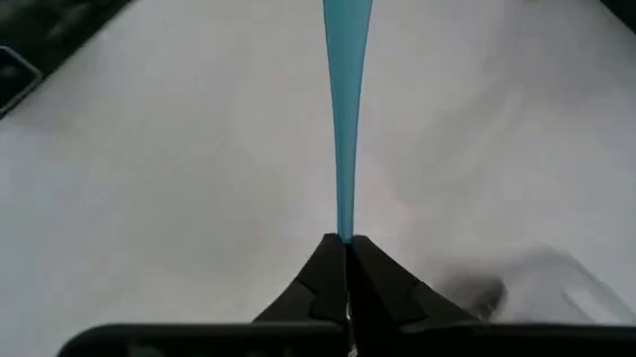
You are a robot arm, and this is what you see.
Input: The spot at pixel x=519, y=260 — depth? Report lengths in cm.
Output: Roughly 32.3 cm.
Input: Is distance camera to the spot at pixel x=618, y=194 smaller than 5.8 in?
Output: No
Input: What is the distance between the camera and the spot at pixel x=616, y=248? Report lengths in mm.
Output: Somewhere near 343 mm.
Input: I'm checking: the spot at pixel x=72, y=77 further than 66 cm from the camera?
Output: No
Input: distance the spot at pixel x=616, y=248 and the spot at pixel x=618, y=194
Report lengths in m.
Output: Just about 0.052 m.
